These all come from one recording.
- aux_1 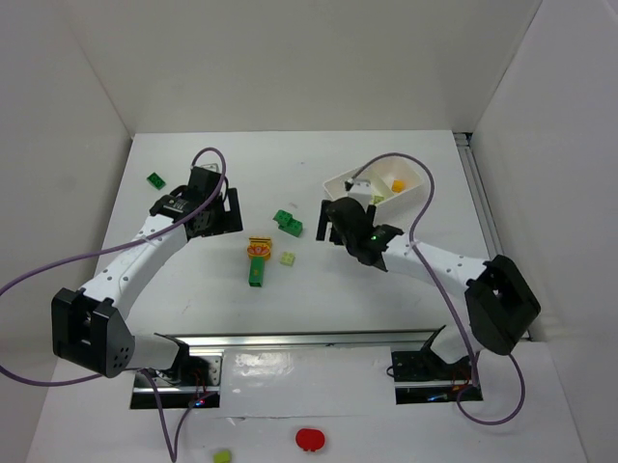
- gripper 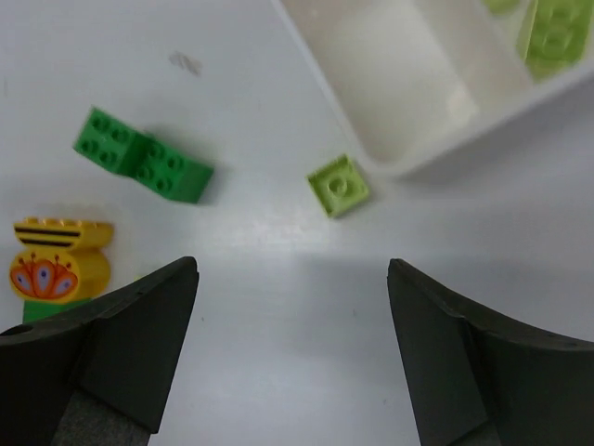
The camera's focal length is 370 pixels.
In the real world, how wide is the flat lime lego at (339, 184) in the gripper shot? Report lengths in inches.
approx. 1.3 inches

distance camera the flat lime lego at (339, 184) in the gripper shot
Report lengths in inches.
approx. 9.5 inches

